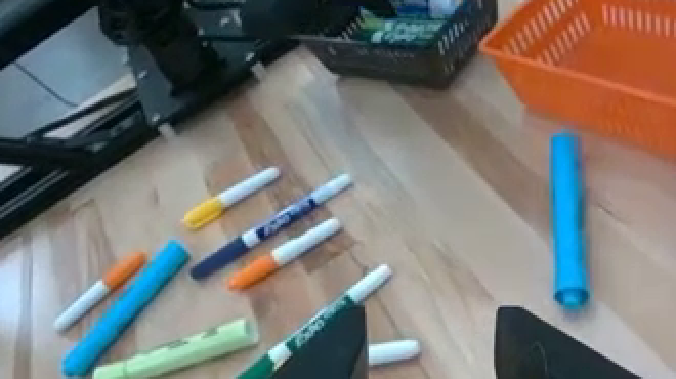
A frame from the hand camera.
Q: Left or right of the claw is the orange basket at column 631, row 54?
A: right
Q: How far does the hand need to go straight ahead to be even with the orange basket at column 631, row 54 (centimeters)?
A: about 36.5 cm
